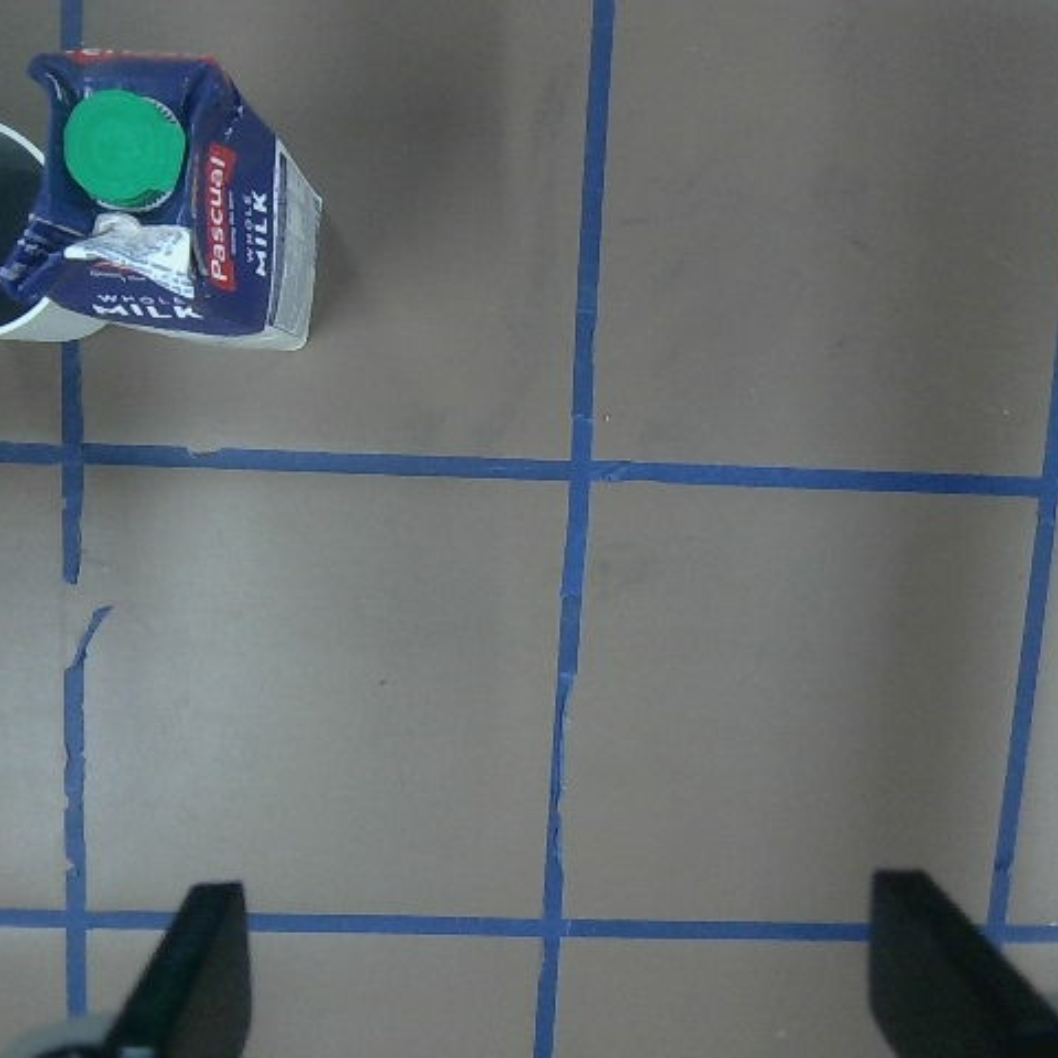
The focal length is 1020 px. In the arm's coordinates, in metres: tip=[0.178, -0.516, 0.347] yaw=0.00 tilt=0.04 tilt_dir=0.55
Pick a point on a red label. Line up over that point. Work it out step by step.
Red label: at (219, 166)
Spot straight below the gripper: (481, 594)
Error right in the picture ~ -0.082 m
Error up in the picture ~ 0.158 m
Picture right, in the arm's axes = (cos(yaw), sin(yaw)) = (cos(0.00), sin(0.00)) = (1.000, 0.000)
Picture up, in the arm's axes = (-sin(yaw), cos(yaw)) = (0.000, 1.000)
Move = error right * picture right + error up * picture up = -0.082 * (1.000, 0.000) + 0.158 * (0.000, 1.000) = (-0.082, 0.158) m
New position = tip + move = (0.178, -0.516) + (-0.082, 0.158) = (0.096, -0.358) m
Length of the move = sqrt((-0.082)**2 + 0.158**2) = 0.178 m
Lined up before the move (within 0.02 m)? 0.178 >= 0.02, so no
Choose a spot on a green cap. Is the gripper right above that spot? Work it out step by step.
Green cap: at (126, 144)
Spot straight below the gripper: (481, 594)
Error right in the picture ~ -0.103 m
Error up in the picture ~ 0.159 m
Picture right, in the arm's axes = (cos(yaw), sin(yaw)) = (cos(0.00), sin(0.00)) = (1.000, 0.000)
Picture up, in the arm's axes = (-sin(yaw), cos(yaw)) = (0.000, 1.000)
Move = error right * picture right + error up * picture up = -0.103 * (1.000, 0.000) + 0.159 * (0.000, 1.000) = (-0.103, 0.159) m
New position = tip + move = (0.178, -0.516) + (-0.103, 0.159) = (0.075, -0.357) m
Length of the move = sqrt((-0.103)**2 + 0.159**2) = 0.189 m
Lined up (within 0.02 m)? 0.189 >= 0.02, so no
